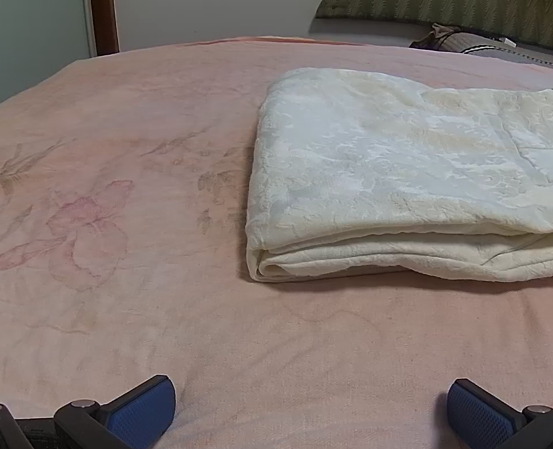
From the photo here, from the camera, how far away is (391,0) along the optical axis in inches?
49.13

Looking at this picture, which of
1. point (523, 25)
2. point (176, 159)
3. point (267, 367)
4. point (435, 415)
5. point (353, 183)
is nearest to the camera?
point (435, 415)

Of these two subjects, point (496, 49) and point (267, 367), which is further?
point (496, 49)

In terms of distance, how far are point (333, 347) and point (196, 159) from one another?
183 millimetres

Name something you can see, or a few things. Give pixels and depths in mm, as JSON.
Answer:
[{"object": "pink floral bedsheet", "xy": [65, 243], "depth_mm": 213}]

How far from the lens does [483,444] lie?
0.301 ft

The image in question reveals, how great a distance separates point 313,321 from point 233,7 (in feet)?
4.79

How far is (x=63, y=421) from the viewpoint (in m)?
0.08

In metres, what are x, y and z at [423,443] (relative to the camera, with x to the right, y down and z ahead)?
(0.045, 0.067, 0.114)

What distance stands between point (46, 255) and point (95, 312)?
2.40 inches

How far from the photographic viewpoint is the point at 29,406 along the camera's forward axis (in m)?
0.13

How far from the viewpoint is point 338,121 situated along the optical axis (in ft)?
0.81

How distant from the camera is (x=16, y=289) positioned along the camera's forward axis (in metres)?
0.18

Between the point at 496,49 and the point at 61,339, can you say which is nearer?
the point at 61,339

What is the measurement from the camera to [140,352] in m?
0.15

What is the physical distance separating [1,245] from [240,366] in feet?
0.56

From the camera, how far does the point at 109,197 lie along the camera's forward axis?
0.25 meters

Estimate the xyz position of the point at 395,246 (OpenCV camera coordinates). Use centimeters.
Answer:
(4.8, 0.8, 16.9)
